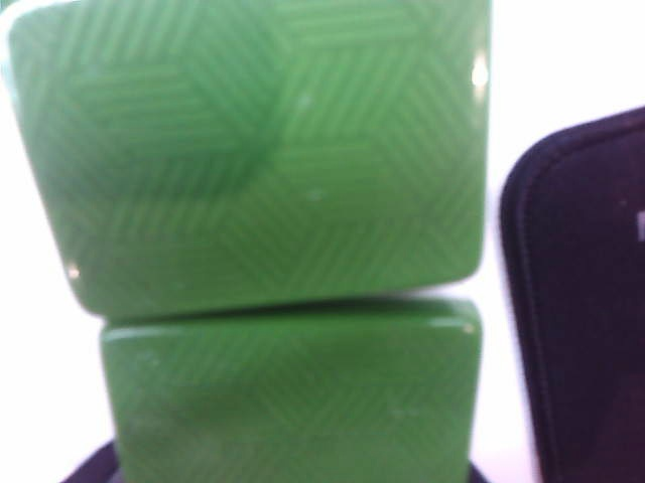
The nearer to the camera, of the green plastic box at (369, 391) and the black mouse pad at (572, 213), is the green plastic box.
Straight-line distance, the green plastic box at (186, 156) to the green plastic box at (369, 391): 3.3 centimetres.
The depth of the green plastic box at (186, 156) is 4.3 centimetres.
